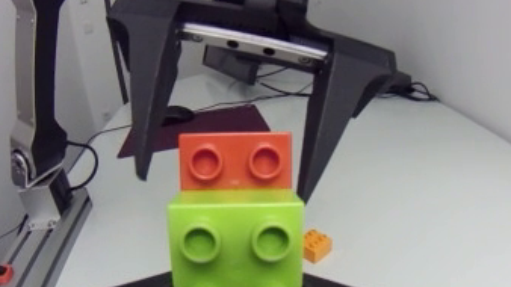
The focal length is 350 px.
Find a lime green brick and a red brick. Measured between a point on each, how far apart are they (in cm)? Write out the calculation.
Lime green brick: pixel (236, 259), depth ≈ 8.2 cm
Red brick: pixel (238, 160), depth ≈ 9.8 cm
Gap in the image plane ≈ 2.5 cm
Depth gap = 9.8 − 8.2 = 1.6 cm
Distance = √(gap in the image plane² + depth gap²) = √(2.5² + 1.6²) = 3.0 cm
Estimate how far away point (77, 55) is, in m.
2.480
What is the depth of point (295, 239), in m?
0.081
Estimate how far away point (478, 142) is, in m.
0.625
